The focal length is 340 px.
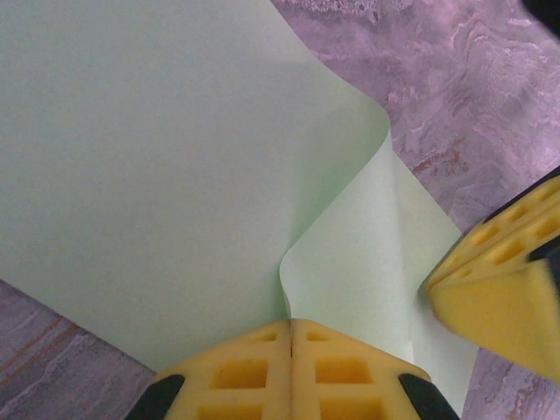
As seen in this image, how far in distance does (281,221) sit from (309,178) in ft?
0.054

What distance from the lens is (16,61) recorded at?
7.1cm

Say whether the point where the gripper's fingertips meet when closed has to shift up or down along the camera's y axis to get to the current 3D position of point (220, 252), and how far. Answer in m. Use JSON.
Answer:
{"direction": "up", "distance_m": 0.024}

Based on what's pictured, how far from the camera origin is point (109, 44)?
80 mm

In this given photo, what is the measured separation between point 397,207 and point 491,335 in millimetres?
48

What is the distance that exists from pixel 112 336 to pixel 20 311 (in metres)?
0.018

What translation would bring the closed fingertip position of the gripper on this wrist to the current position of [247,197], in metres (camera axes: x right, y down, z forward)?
(-0.011, -0.039, 0.001)

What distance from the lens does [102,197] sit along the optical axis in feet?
0.251

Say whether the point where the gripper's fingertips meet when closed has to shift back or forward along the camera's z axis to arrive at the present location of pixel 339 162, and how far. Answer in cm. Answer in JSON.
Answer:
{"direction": "forward", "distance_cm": 1.8}

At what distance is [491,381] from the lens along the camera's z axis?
14.1 cm

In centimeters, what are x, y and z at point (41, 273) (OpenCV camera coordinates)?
(-5.0, 1.3, 7.0)

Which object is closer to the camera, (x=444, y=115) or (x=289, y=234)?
(x=289, y=234)

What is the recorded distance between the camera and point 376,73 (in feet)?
0.402

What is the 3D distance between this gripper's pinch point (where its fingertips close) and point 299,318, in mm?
7

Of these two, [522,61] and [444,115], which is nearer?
[444,115]

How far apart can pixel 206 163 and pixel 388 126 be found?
0.070 metres

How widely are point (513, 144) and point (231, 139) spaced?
0.477ft

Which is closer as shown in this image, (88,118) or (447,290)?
(88,118)

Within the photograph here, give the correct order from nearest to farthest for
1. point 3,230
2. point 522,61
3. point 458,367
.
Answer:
1. point 3,230
2. point 458,367
3. point 522,61

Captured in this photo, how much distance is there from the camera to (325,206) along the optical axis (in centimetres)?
10.7

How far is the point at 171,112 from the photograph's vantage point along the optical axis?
0.281 ft

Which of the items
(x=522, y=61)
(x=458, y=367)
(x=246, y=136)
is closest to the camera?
(x=246, y=136)

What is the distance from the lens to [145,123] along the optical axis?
0.082 meters

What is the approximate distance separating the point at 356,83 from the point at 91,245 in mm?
95

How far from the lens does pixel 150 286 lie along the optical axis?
8.0 cm

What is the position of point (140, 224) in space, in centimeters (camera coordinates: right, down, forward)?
(-3.4, 0.3, 8.0)

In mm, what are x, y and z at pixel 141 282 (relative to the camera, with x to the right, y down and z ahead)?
(-33, 17, 79)
